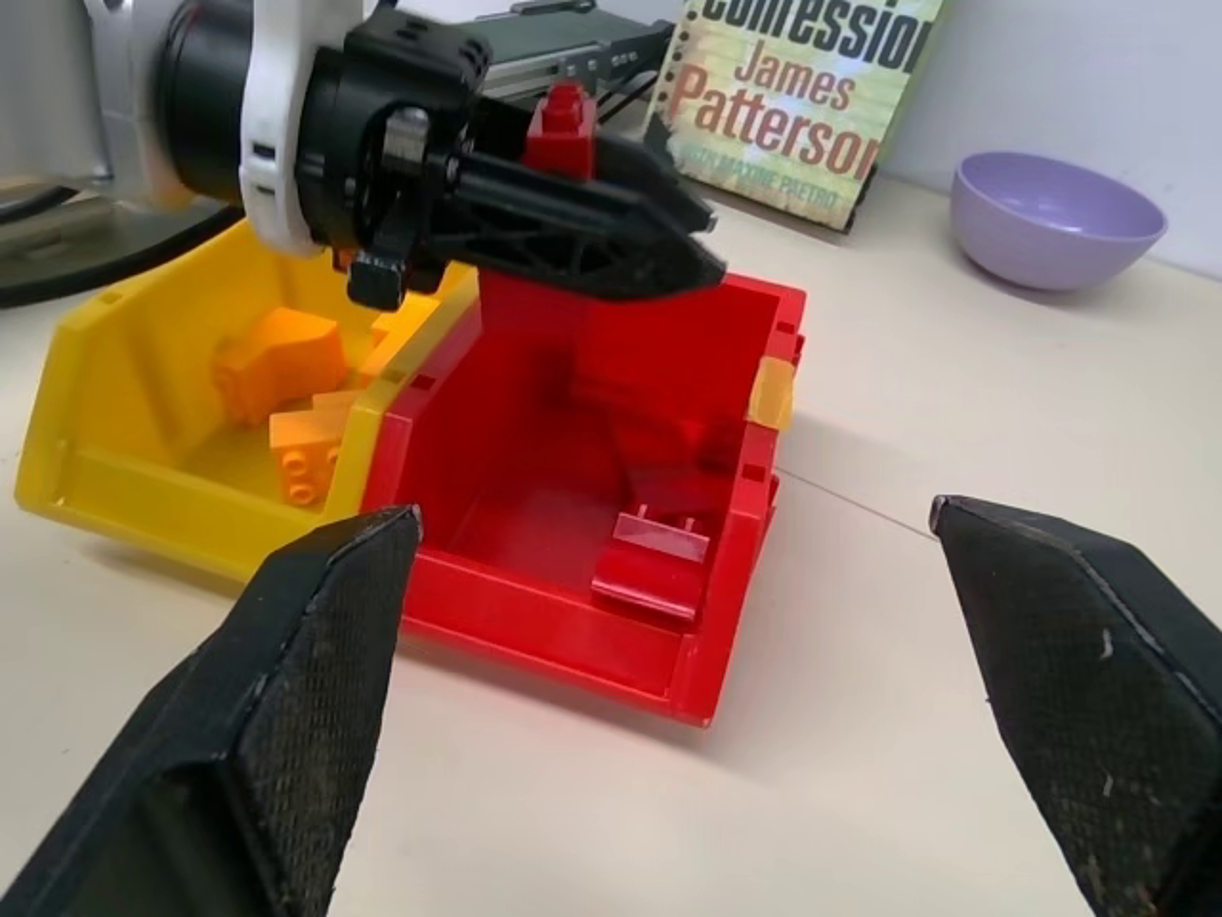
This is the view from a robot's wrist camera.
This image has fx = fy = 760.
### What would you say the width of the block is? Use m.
The block: about 0.016 m.

